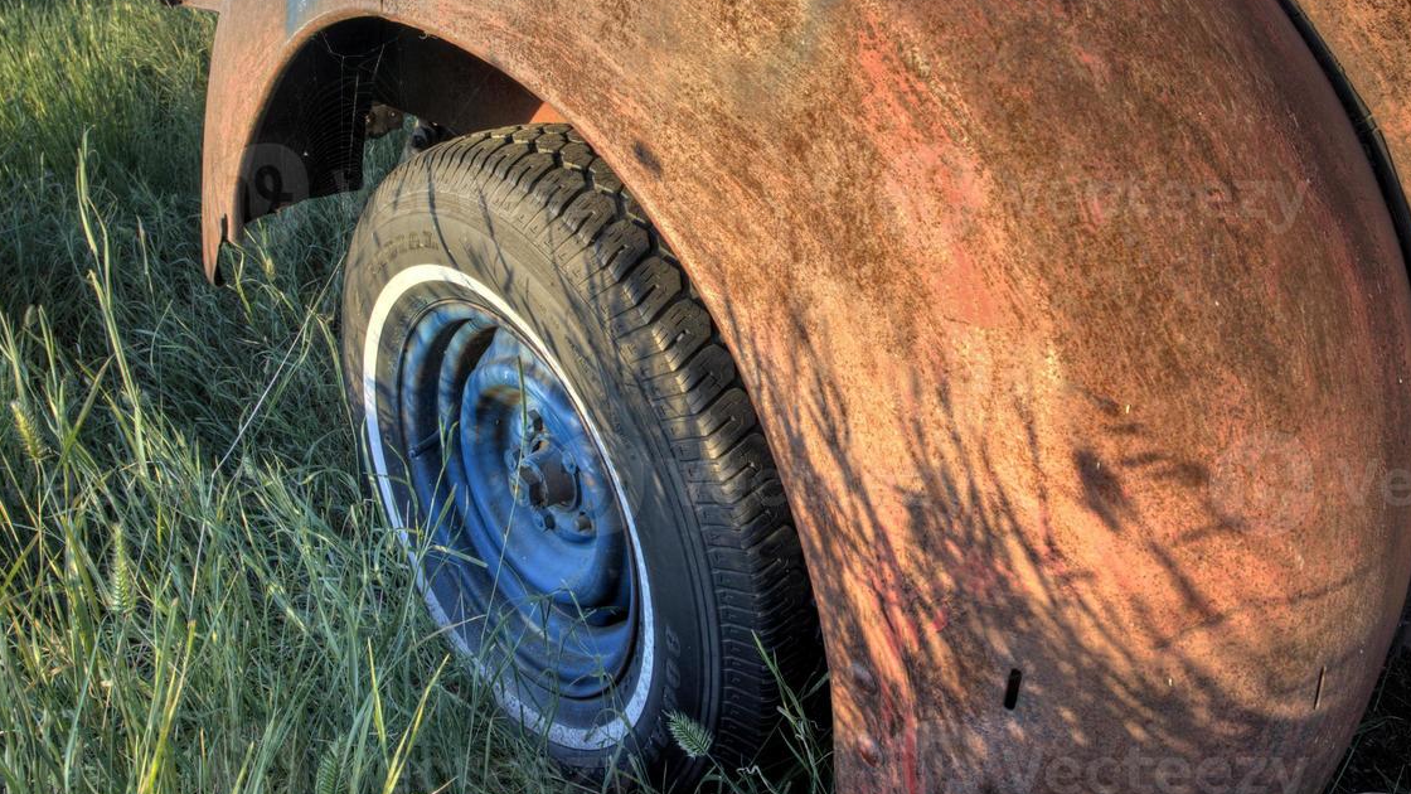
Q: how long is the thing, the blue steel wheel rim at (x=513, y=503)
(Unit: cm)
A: Looks like 43.3 cm.
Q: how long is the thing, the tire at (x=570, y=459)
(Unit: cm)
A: Looks like 61.3 cm.
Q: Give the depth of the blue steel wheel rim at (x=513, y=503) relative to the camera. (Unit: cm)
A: The camera is 130.1 cm from the blue steel wheel rim at (x=513, y=503).
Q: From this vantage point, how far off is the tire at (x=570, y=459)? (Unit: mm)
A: Approximately 1275 mm.
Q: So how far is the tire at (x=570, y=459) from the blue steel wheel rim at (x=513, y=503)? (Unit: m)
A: My estimate is 0.080 m.
